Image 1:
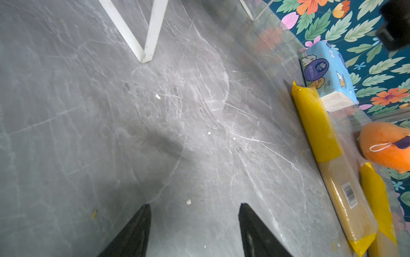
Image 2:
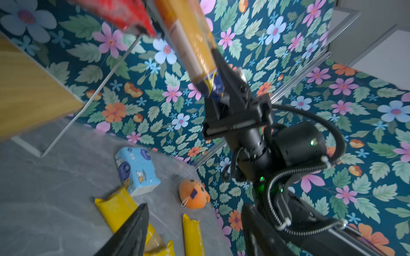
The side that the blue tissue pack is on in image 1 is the right.
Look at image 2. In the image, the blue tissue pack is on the left.
